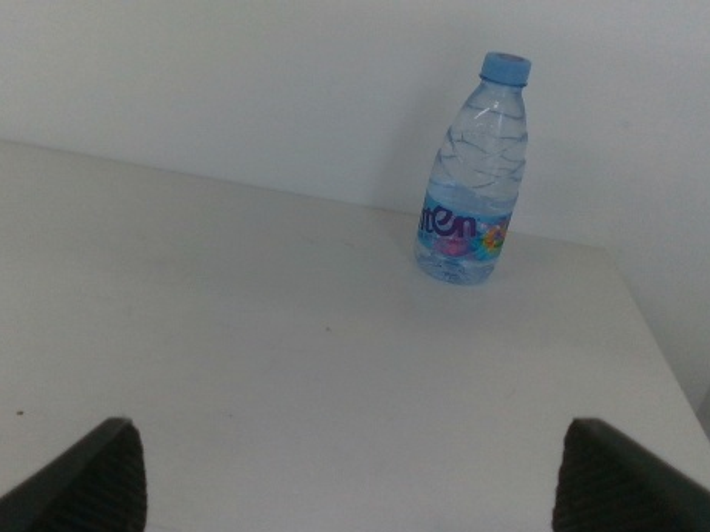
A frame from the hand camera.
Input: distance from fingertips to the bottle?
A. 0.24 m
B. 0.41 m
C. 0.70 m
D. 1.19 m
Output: B
